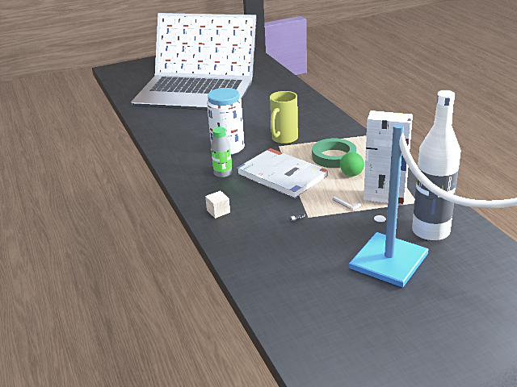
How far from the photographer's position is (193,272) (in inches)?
99.86

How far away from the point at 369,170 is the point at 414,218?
151mm

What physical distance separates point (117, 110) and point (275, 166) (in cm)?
60.6

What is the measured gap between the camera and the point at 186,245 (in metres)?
2.689

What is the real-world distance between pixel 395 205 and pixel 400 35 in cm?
376.0

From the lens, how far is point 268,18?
4797 mm

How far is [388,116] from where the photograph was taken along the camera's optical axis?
4.429ft

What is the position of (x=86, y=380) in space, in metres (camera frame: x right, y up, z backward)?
(-0.548, -0.597, -2.103)

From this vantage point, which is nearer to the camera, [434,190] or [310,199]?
[434,190]

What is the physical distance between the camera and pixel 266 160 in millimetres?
1593

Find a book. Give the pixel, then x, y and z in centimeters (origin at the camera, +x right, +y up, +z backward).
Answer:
(283,172), at (5.7, 4.8, -153.7)

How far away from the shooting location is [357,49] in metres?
4.498

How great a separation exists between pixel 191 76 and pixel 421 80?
7.501 feet

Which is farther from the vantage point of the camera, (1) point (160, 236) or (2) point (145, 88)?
(1) point (160, 236)

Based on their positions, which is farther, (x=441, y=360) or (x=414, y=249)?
(x=414, y=249)

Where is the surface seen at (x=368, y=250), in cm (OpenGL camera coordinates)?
(21.4, -11.0, -127.6)

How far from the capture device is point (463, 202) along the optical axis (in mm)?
1104

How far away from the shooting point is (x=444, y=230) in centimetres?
131.0
